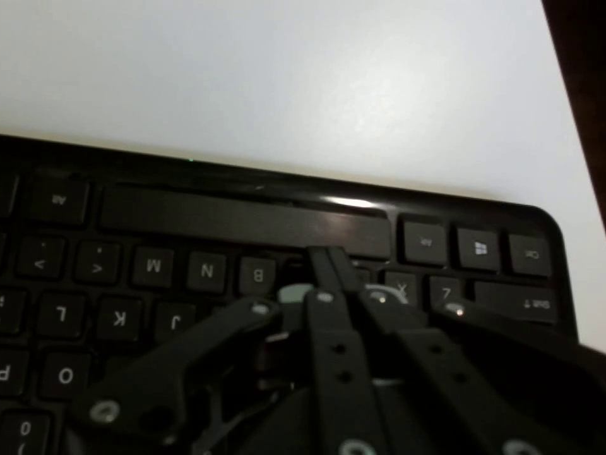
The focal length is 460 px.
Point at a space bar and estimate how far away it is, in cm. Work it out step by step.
Pixel: (139, 209)
Edge pixels: (102, 206), (389, 237)
Span in the image = √((389 - 102)² + (237 - 206)²) = 289 px
Physical span ≈ 11.0 cm
Distance = focal length × physical span / span in the image = 460 × 11.0 / 289 = 17.5 cm
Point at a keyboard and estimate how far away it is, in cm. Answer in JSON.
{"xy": [35, 254], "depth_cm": 15.7}
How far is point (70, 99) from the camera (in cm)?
18.8
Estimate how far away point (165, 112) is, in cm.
19.4
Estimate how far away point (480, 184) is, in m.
0.213
